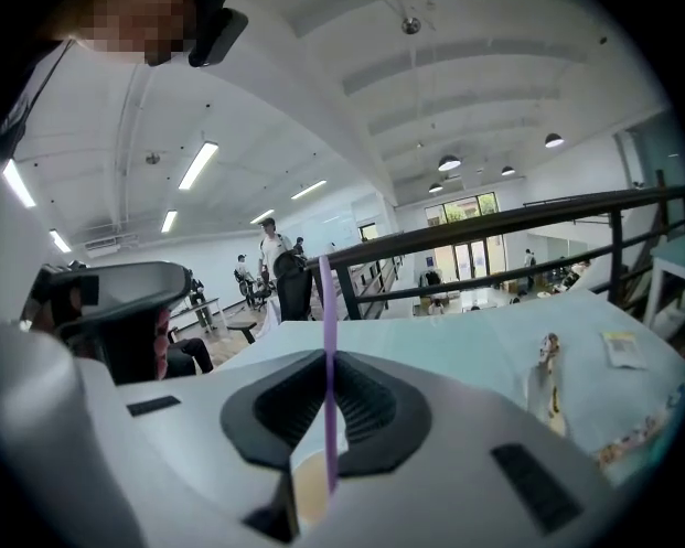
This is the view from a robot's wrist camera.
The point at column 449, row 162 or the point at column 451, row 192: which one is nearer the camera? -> point at column 449, row 162
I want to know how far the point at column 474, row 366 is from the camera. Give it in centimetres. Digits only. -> 26
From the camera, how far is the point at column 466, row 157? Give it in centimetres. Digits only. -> 456
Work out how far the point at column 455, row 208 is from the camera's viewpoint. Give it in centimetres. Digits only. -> 542
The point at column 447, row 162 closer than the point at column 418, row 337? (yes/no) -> no
